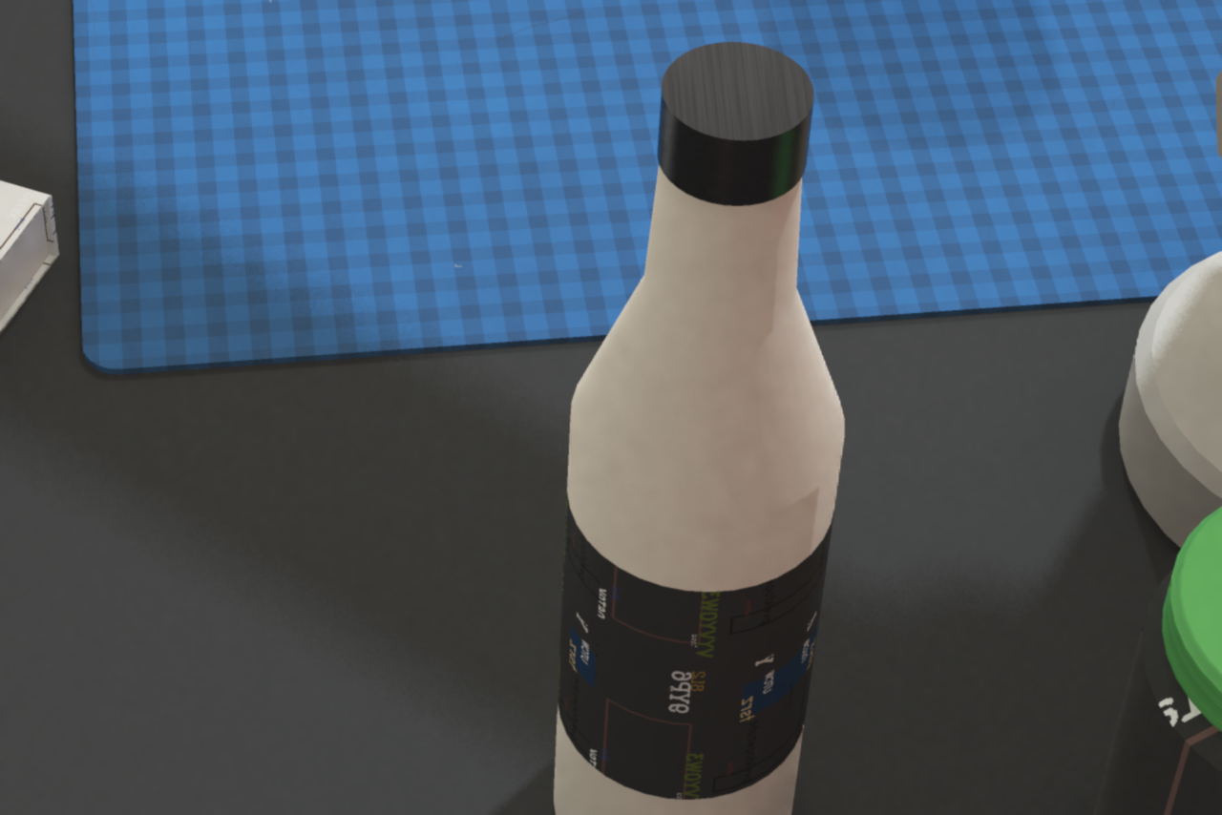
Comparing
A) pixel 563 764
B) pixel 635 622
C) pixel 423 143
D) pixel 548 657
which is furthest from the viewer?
pixel 423 143

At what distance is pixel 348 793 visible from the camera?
2.457ft

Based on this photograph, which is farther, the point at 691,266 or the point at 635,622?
the point at 635,622

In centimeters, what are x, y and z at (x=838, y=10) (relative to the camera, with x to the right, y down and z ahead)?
(7.4, -12.9, 97.2)

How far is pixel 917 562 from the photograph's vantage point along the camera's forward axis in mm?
810

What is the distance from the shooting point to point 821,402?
637 millimetres

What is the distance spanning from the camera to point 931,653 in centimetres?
78.8

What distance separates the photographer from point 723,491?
0.629m

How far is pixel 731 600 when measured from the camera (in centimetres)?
65.2

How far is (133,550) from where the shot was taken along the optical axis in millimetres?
802

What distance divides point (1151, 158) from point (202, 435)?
309mm

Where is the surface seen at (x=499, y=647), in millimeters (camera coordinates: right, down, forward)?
(-29, 63, 784)

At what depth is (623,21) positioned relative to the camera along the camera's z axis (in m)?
0.964

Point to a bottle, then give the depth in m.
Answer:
(702, 473), 0.627 m

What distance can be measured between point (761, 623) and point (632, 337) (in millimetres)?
77

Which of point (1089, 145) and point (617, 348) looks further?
point (1089, 145)

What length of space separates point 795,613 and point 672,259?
0.103 meters

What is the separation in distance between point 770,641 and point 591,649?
42 millimetres
